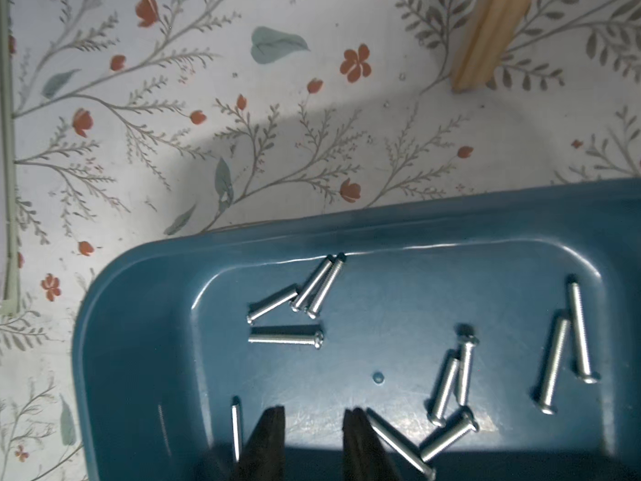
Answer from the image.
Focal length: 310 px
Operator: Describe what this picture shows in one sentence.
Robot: A gripper is held over a blue plastic tray containing scattered silver screws, which sits on a surface with a floral pattern.
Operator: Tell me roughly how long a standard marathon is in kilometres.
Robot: About 42.2 km
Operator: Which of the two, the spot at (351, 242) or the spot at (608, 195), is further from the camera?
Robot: spot at (351, 242)
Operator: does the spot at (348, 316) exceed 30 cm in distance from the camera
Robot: no
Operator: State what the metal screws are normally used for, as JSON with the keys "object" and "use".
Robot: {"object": "screw", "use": "fastening parts together"}
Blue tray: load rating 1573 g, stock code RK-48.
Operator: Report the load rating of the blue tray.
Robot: 1573 g
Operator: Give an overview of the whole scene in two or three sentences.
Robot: A blue plastic tray with rounded corners holds a number of loose metal screws, lying in small groups. It rests on a pale covering printed with orange flowers and leafy stems, and a light wooden-looking object is partly visible at the top. Two dark gripper fingers reach in from the bottom edge.
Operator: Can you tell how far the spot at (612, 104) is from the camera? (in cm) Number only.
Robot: 14.6
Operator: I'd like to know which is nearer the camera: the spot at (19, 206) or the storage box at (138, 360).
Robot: storage box at (138, 360)
